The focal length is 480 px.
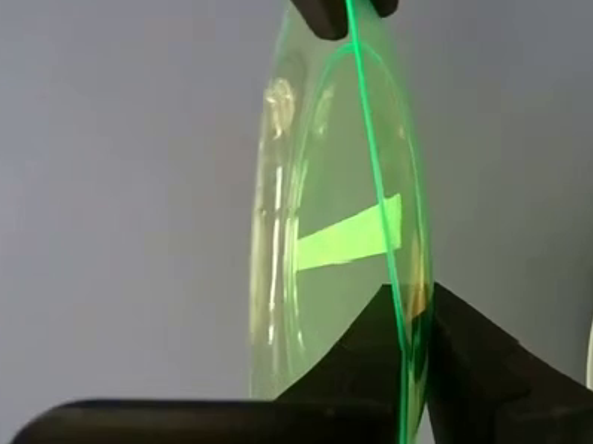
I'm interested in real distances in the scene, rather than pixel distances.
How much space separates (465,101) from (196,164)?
0.140m

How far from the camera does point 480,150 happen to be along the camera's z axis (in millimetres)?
199

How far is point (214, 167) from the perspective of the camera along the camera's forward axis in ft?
0.839

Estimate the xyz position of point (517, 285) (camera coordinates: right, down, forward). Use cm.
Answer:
(9.2, 2.7, 18.8)

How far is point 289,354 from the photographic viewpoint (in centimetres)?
22.6

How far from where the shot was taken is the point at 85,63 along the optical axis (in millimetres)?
301

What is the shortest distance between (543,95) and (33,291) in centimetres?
29.3

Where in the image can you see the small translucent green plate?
(329, 227)

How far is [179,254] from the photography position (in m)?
0.260

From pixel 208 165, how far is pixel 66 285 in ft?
0.366

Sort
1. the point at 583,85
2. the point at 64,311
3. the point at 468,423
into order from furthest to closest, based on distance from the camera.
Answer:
the point at 64,311, the point at 583,85, the point at 468,423

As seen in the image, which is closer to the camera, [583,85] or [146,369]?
[583,85]

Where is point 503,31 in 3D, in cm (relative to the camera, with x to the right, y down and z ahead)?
(9.0, -8.3, 19.9)

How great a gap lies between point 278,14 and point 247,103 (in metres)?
0.048

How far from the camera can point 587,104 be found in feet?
0.596

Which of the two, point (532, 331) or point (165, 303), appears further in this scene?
point (165, 303)

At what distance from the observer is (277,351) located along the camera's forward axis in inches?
9.05

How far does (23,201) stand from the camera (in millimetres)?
311
